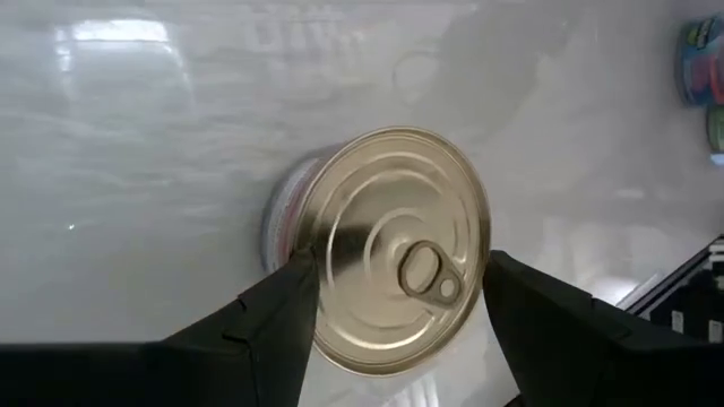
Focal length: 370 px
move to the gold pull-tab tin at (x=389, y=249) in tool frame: 2 millimeters to the left / 3 millimeters up / 9 millimeters forward
